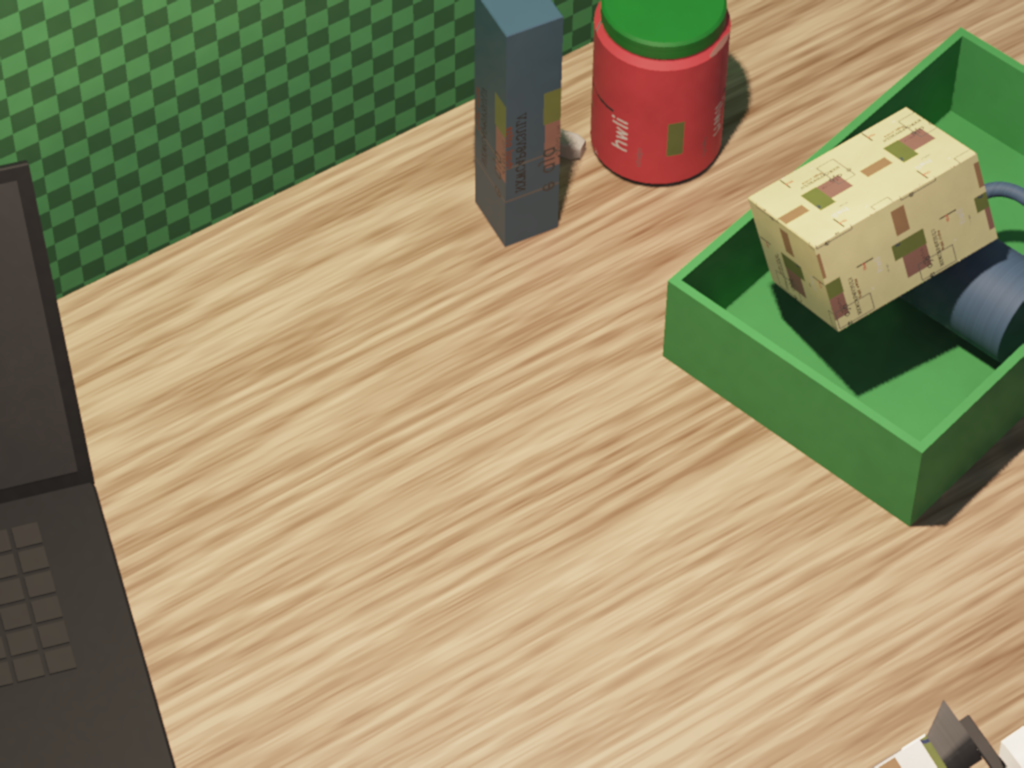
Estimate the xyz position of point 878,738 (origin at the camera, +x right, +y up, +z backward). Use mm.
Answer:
(215, -208, -1940)

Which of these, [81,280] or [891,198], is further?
[81,280]

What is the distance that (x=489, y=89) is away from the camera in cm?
208.7

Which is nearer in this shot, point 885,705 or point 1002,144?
point 885,705

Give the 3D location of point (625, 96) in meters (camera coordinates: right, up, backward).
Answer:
(0.074, 0.187, -2.147)

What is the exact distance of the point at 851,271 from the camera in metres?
2.02

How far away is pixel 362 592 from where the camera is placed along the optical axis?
2002 millimetres

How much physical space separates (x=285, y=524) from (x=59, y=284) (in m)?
0.36

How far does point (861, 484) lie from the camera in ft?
6.71

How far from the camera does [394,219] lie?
219.0cm

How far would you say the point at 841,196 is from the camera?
2.02 metres

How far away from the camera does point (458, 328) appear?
2.13 m

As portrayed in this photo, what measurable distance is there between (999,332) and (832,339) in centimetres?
11.3

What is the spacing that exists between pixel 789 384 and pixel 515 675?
0.823 ft

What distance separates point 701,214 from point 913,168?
20.8cm

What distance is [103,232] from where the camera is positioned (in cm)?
229.5

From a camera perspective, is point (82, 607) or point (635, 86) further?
point (635, 86)

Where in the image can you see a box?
(873,218)
